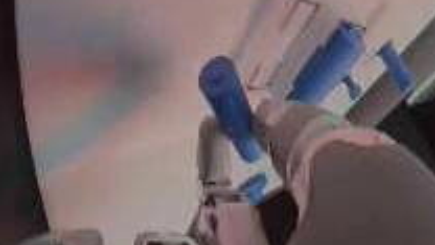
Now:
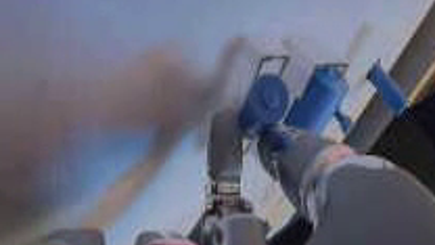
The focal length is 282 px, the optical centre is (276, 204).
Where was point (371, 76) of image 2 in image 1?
[382, 53]
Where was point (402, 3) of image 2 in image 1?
out of view
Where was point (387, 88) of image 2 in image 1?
[397, 69]
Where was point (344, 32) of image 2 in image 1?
[365, 1]
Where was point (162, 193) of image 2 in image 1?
[184, 107]
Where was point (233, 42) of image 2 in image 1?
out of view
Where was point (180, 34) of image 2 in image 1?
out of view
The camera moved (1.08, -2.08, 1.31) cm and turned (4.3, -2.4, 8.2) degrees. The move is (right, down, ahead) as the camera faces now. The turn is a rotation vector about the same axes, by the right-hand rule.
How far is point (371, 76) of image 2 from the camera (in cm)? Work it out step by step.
Match in image 1: (382, 53)
Lens distortion: too large to triangulate
Depth ≈ 24.0 cm
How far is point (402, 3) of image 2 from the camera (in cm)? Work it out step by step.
Match in image 1: out of view, so can't triangulate
Depth ≈ 20.7 cm
